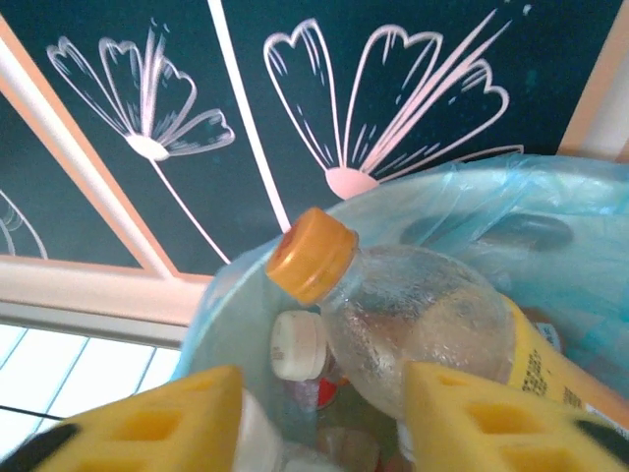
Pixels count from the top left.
[request] Is the bottle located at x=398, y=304 misaligned with the gripper by more than 3.9 cm, going by the line the gripper points along?
[reply] nope
[request] Could you work out how the white cap located at x=298, y=338 must move to reach the bottle located at x=398, y=304, in terms of the camera's left/right, up/down and forward/back? I need it in cm.
[reply] right: 3.6 cm, up: 2.2 cm, back: 4.3 cm
